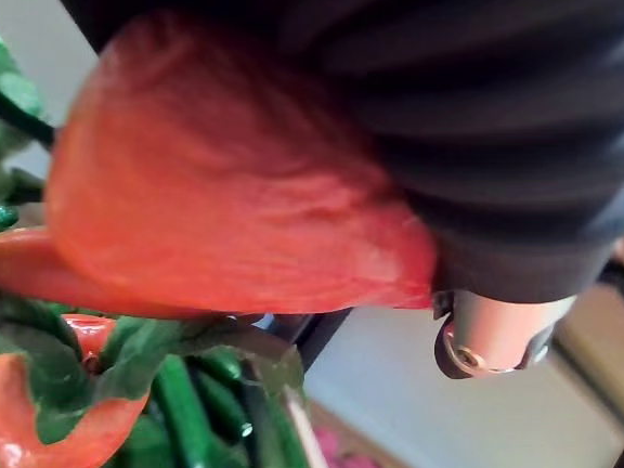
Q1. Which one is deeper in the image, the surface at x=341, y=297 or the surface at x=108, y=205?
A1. The surface at x=341, y=297

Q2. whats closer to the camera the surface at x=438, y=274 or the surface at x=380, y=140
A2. The surface at x=380, y=140

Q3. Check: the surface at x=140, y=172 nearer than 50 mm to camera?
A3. No

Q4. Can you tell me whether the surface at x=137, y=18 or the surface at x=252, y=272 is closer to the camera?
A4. The surface at x=137, y=18

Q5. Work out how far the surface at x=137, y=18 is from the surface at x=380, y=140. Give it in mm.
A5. 51 mm

